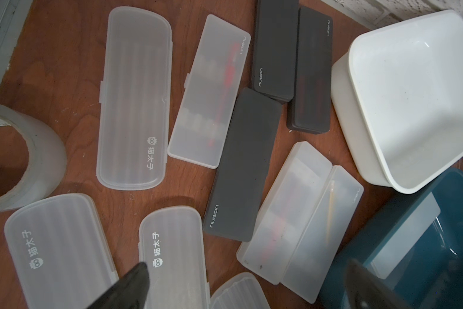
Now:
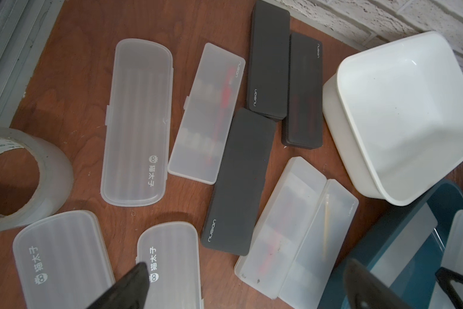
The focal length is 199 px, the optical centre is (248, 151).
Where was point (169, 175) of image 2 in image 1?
[169, 158]
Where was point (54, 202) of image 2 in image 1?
[47, 184]
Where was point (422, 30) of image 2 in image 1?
[439, 9]
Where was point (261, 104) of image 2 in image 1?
[266, 84]
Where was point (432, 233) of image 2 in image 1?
[434, 222]
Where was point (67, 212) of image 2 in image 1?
[62, 195]
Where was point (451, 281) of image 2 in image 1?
moved
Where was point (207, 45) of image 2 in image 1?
[209, 17]
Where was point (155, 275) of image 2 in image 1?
[159, 260]
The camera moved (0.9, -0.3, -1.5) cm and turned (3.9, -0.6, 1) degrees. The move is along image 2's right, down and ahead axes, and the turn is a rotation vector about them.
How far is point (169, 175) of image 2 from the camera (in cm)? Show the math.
Same point in image 1: (169, 158)
Lens distortion: small
Without the rotation = (169, 158) rotated by (-3.9, 0.6, -1) degrees = (171, 173)
Disparity in x = 171 − 169 = 2 px, too small to triangulate
Depth ≈ 28.4 cm
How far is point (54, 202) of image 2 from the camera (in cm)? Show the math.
Same point in image 1: (47, 184)
Lens distortion: small
Without the rotation = (47, 184) rotated by (-3.9, 0.6, -1) degrees = (49, 201)
Disparity in x = 49 − 54 = -5 px, too small to triangulate
Depth ≈ 21.8 cm
